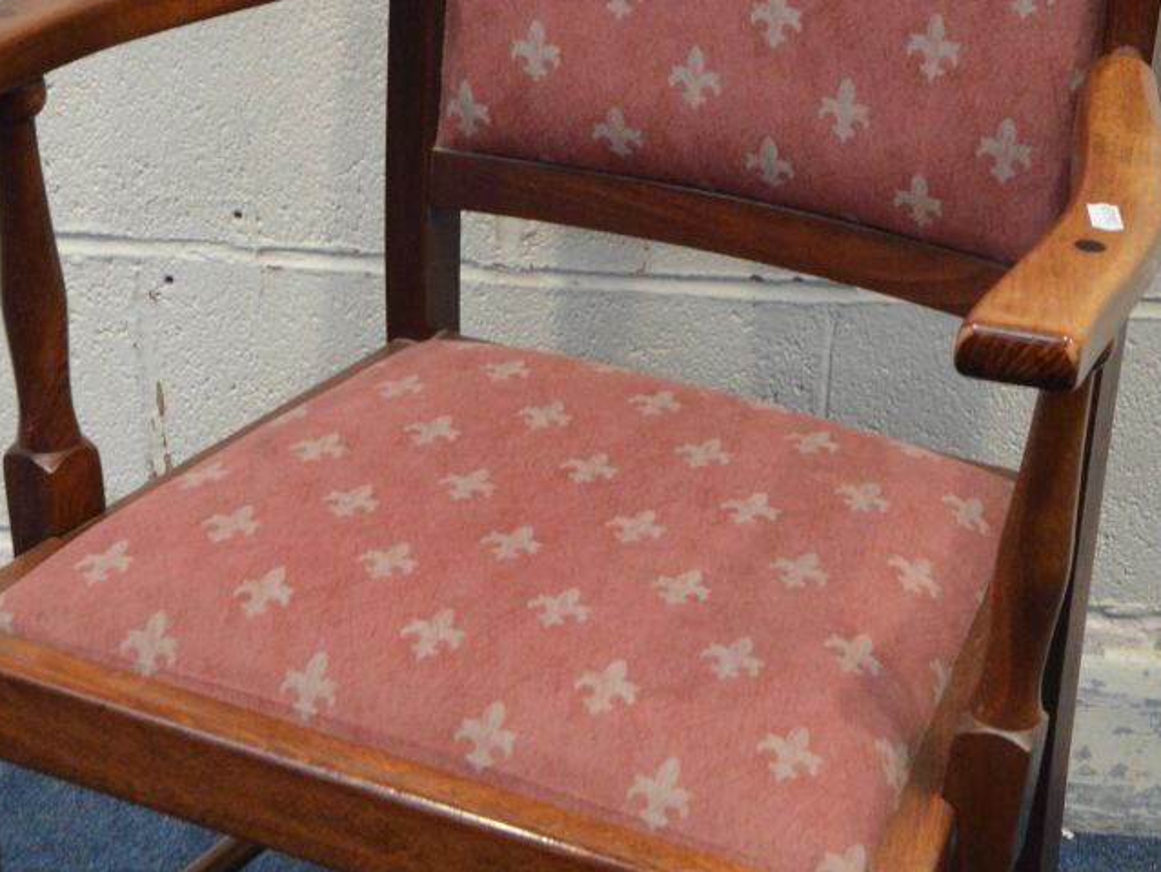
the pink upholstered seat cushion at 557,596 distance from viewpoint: 154 cm.
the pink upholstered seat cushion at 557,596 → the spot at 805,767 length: 18 cm.
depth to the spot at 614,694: 148 cm.
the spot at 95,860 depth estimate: 223 cm.
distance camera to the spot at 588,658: 150 cm.
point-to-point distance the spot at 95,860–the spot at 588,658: 84 cm.
